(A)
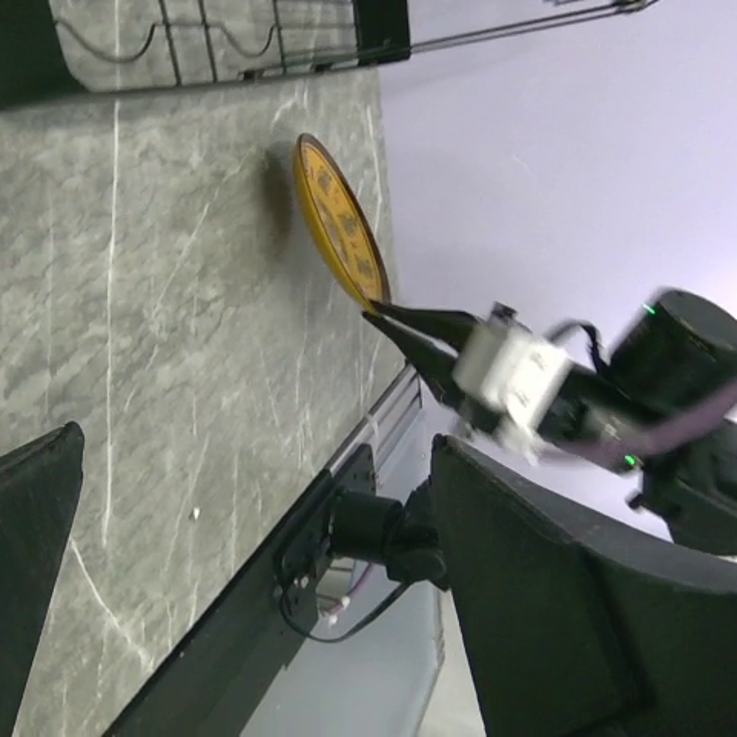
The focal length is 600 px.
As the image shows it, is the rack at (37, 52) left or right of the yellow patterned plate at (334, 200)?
left
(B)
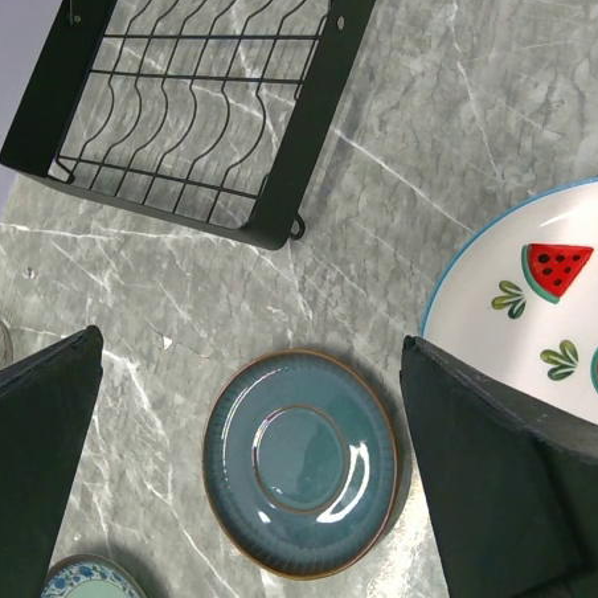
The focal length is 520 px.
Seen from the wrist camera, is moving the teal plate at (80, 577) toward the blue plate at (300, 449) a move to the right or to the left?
right
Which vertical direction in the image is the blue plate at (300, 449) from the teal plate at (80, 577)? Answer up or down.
up
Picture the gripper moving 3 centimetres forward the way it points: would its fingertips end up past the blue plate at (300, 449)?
no
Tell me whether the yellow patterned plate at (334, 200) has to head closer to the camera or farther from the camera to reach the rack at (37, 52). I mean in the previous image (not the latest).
closer
